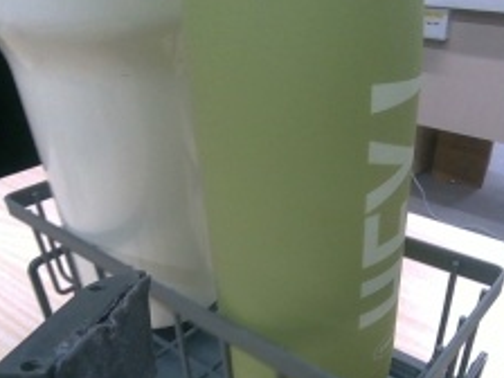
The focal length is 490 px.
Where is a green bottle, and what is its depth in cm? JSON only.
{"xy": [304, 59], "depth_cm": 11.8}
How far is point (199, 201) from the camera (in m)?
0.22
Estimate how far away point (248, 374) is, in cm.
18.8
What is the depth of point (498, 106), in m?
1.47
